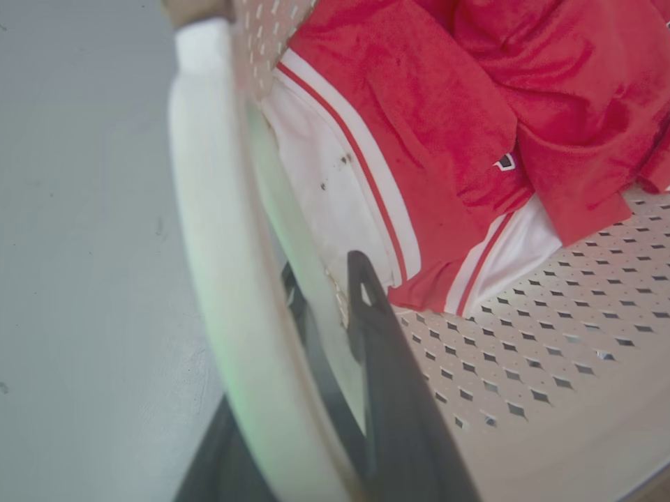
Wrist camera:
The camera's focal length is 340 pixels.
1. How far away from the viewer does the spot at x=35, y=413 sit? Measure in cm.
37.8 cm.
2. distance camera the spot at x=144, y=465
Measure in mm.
About 400 mm.
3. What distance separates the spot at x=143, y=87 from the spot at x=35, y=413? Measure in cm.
It comes to 39.2 cm.
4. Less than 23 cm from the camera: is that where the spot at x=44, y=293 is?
No.
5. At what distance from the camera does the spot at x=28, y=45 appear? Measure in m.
I'd say 0.359 m.
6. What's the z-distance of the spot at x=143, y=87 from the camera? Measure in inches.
Roughly 15.0 in from the viewpoint.
